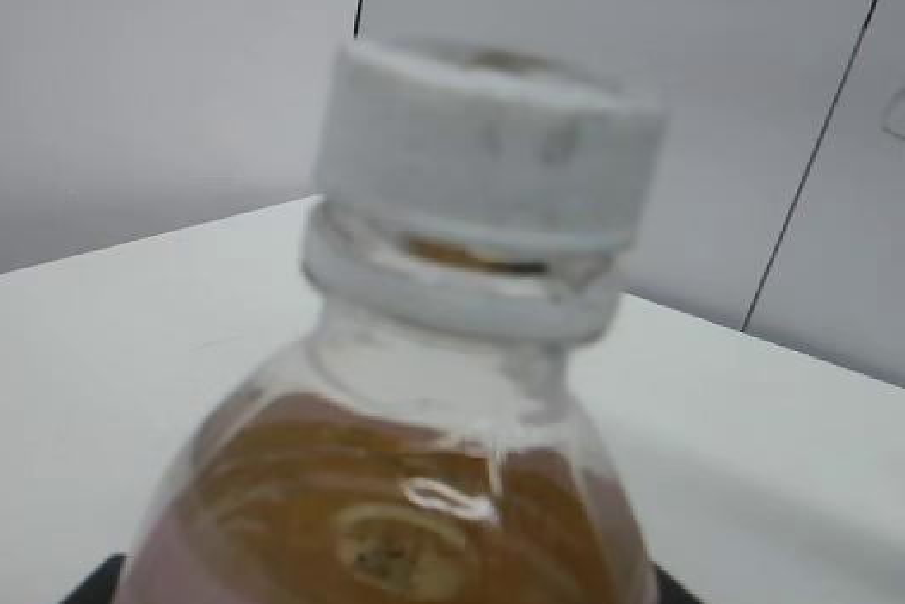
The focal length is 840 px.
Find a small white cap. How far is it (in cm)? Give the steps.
Location: (523, 128)
Endpoints: (328, 113), (647, 185)
Apparent span = √((647 - 328)² + (185 - 113)²) = 327 px
Physical span ≈ 28.9 cm
Depth = focal length · physical span / apparent span = 840 · 28.9 / 327 = 74.2 cm
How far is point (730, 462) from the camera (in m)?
0.476
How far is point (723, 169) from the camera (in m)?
0.653
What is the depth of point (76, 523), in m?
0.340
